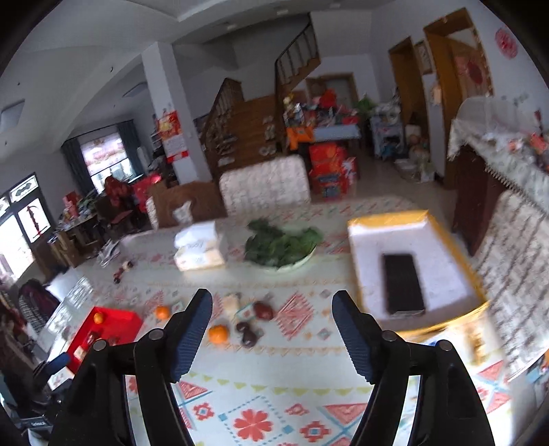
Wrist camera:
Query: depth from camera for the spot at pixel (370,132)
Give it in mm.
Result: Maybe 3378 mm.
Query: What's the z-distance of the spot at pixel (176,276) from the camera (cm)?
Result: About 55.7 cm from the camera.
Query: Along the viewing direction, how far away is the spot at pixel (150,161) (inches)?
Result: 235.6 in from the camera.
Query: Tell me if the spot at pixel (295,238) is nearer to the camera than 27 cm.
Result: No
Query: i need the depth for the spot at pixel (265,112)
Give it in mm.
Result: Around 3632 mm.
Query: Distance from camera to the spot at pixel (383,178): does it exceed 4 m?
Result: No
